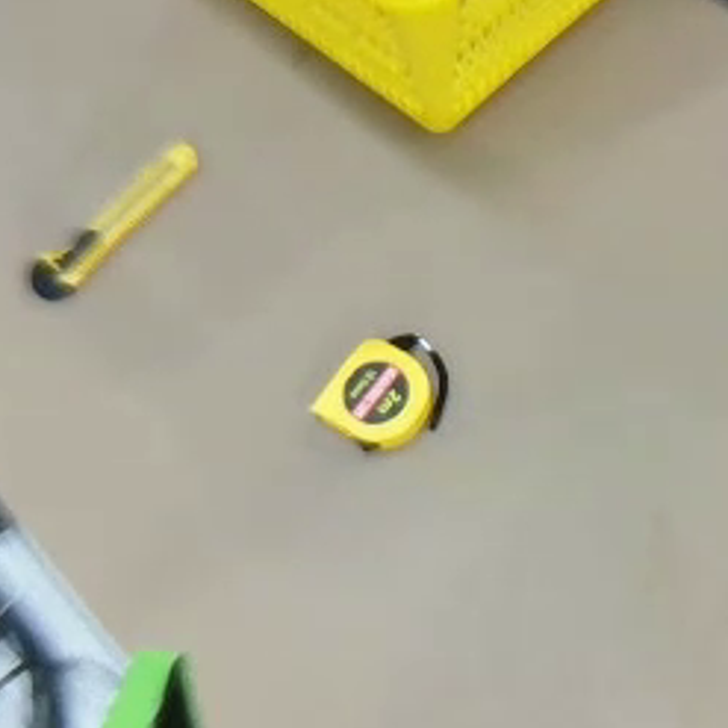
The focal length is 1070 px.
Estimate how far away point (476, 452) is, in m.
0.622
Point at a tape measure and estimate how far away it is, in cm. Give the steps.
Pixel: (384, 393)
Edge pixels: (354, 441), (428, 345)
Size in the image = √((428 − 354)² + (441 − 345)²) = 121 px
Actual size ≈ 7.2 cm
Depth = focal length × actual size / size in the image = 1070 × 7.2 / 121 = 63.7 cm
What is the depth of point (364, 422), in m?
0.610
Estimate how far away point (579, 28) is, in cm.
73.5
